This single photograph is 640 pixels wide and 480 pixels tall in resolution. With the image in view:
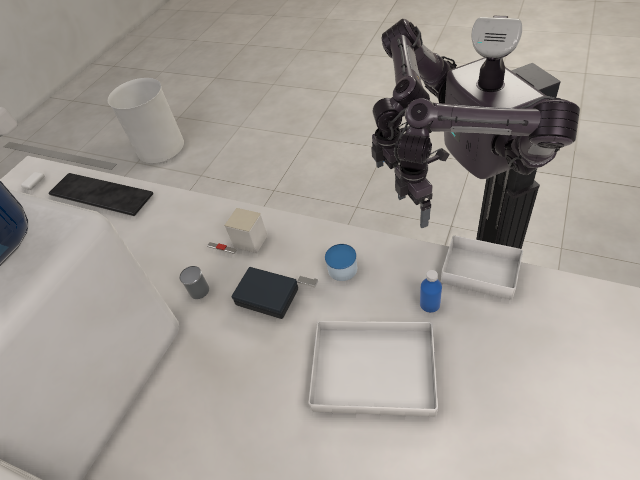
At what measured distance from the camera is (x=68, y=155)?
12.733ft

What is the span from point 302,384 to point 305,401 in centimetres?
5.1

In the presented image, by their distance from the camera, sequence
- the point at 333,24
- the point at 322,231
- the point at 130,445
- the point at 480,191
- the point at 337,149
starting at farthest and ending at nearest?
the point at 333,24
the point at 337,149
the point at 480,191
the point at 322,231
the point at 130,445

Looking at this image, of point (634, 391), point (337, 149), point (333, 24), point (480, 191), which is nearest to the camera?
point (634, 391)

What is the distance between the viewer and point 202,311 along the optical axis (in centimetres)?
159.8

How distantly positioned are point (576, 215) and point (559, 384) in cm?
181.5

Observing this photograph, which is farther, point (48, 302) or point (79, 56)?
point (79, 56)

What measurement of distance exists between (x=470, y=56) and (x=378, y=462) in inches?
145.21

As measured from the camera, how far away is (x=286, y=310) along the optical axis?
1541 mm

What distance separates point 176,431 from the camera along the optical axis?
1345mm

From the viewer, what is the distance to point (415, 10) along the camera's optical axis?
4701mm

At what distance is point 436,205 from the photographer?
299.9cm

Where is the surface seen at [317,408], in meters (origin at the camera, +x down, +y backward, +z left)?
(0.455, -1.303, 0.007)

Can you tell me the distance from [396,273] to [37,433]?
3.540 ft

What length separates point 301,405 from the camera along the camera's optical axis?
1345mm

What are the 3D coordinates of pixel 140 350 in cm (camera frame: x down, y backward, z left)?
(32.1, -140.0, 52.1)

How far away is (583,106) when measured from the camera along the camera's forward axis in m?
3.426

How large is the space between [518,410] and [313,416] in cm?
54.1

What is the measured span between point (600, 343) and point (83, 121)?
4.235m

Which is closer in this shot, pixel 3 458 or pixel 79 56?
pixel 3 458

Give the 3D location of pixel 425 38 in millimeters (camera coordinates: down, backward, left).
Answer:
(-1810, -4330, -947)

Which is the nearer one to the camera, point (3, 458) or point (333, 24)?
point (3, 458)

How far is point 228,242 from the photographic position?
5.855ft
